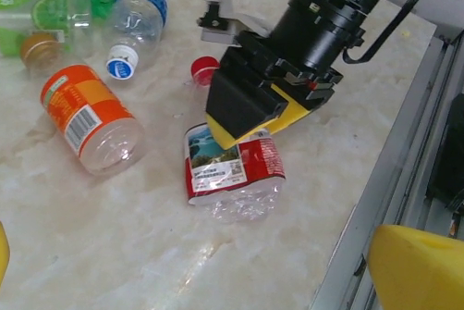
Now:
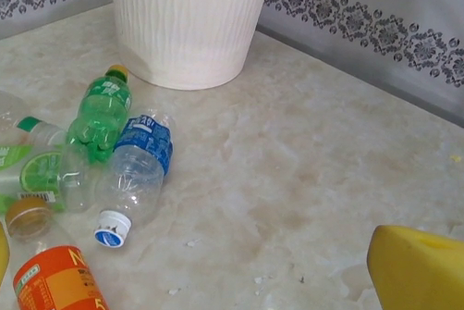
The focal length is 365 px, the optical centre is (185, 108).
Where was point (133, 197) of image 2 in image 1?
[139, 37]
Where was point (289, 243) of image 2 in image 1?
hidden
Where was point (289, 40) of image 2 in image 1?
out of view
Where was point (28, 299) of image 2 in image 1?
[60, 101]
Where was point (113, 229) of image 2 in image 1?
[125, 59]
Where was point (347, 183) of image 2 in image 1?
hidden
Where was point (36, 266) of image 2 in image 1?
[64, 77]
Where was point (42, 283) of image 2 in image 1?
[72, 88]
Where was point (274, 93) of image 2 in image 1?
out of view
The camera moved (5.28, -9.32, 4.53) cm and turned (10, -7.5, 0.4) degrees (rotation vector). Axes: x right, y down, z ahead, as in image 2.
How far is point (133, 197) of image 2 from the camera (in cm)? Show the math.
Match in image 1: (139, 37)
Lens distortion: small
Without the rotation = (139, 37) rotated by (-10, 7.5, -0.4) degrees = (187, 102)
Shift in y = 102 - 197 = -95 px
Pixels from centre = 102 - 108 = -6 px
Depth = (focal length * move down - pixels from centre * move ahead) / shift = (365 * (-9.32) - (-6) * 4.53) / (-95) = (-3401.8 - (-27.18)) / (-95) = -3374.62 / (-95) = 35.5 cm
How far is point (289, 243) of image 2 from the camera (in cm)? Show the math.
Match in image 1: hidden, so can't triangulate
Depth: about 37.8 cm
